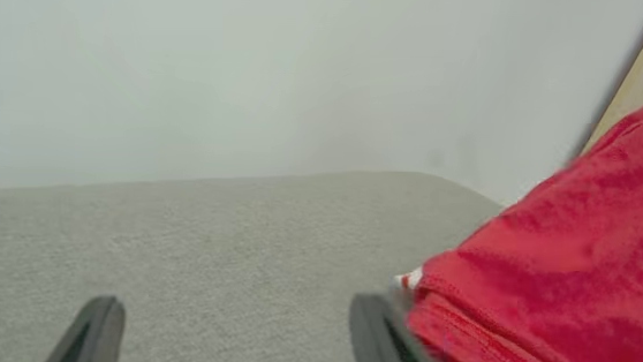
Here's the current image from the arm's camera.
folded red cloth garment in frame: YES
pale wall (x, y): <2, 2>
